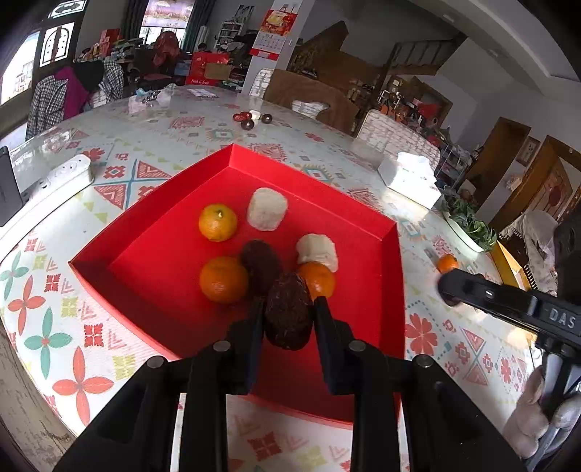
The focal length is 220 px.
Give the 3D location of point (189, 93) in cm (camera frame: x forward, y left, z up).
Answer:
(53.0, 31.7, 47.6)

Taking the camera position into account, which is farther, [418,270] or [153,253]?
[418,270]

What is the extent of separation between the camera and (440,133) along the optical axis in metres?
2.162

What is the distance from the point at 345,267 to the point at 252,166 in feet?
0.555

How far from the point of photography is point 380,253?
0.260 metres

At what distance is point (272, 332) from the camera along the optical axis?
10.3 cm

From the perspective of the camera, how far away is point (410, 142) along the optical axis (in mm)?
821

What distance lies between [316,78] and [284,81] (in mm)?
3108

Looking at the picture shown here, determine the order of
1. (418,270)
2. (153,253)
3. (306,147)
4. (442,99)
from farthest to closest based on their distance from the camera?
(442,99) → (306,147) → (418,270) → (153,253)

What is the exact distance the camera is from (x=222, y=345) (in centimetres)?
8.0

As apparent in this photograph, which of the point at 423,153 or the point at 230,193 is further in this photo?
the point at 423,153

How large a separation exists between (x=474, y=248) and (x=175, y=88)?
1.034 meters

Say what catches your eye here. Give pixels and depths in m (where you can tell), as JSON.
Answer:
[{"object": "white power strip", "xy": [62, 178]}, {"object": "dark brown fruit", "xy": [260, 265], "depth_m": 0.156}, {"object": "red tray", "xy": [153, 225], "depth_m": 0.175}]

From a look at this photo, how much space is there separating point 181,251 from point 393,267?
205 millimetres

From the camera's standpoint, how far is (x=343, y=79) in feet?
9.785

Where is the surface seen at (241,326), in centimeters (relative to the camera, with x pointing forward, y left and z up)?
(9.5, 2.2, -3.7)

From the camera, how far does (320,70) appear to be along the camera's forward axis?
9.781 ft

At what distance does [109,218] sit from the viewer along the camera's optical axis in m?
0.164
